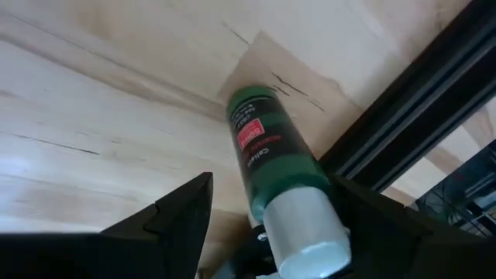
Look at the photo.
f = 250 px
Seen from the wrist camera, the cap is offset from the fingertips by 0.6 cm to the right.
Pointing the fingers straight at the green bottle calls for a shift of 0.2 cm to the right and 1.3 cm up.
